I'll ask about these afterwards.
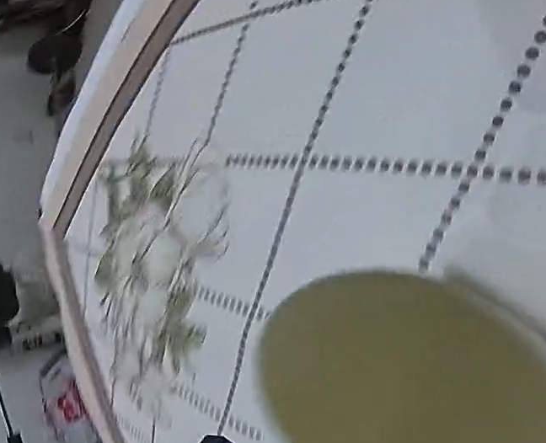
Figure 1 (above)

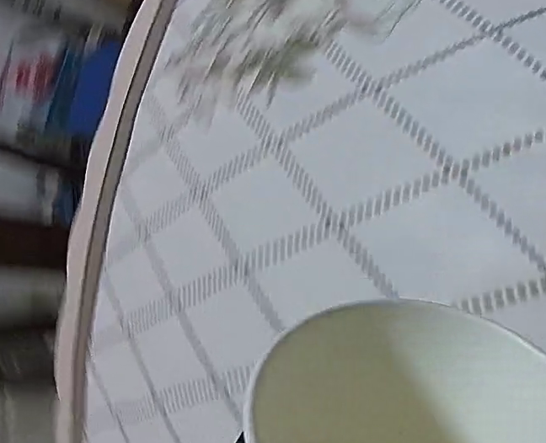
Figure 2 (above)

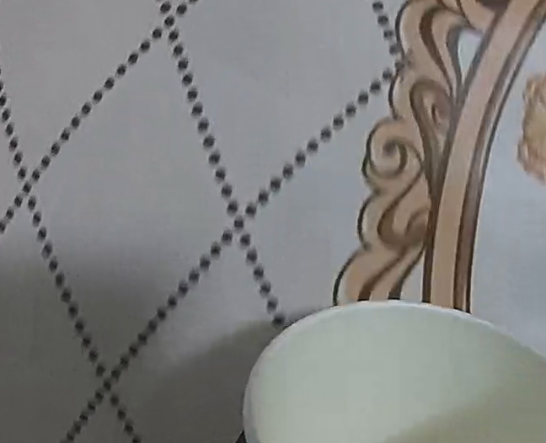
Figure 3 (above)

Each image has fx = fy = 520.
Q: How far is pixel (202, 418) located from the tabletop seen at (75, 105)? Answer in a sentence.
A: The 3D distance between pixel (202, 418) and the tabletop seen at (75, 105) comes to 100 mm.
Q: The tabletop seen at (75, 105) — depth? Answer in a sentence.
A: The tabletop seen at (75, 105) lies at roughly 145 mm from the camera.
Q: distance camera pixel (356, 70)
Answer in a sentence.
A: Pixel (356, 70) is at a depth of 142 mm.
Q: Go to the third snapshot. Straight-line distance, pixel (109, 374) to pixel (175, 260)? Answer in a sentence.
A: The direct distance between pixel (109, 374) and pixel (175, 260) works out to 41 mm.
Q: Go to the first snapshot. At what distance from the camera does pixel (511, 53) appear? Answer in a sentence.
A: Pixel (511, 53) is at a depth of 125 mm.
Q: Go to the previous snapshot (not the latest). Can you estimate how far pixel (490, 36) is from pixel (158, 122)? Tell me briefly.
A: Straight-line distance, pixel (158, 122) to pixel (490, 36): 260 mm.
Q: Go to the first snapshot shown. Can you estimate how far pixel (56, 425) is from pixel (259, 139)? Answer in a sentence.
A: A string stretched from pixel (259, 139) to pixel (56, 425) would measure 1820 mm.
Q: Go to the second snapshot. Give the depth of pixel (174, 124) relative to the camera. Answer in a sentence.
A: The camera sees pixel (174, 124) at a depth of 384 mm.
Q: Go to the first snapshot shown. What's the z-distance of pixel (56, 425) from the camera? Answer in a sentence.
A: The scene depth at pixel (56, 425) is 1665 mm.
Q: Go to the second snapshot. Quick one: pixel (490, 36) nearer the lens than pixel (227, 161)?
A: Yes
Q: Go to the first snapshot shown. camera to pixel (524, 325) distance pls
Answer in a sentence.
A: Pixel (524, 325) appears at a camera distance of 124 mm.
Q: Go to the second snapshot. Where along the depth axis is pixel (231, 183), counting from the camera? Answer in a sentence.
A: The camera sees pixel (231, 183) at a depth of 329 mm.
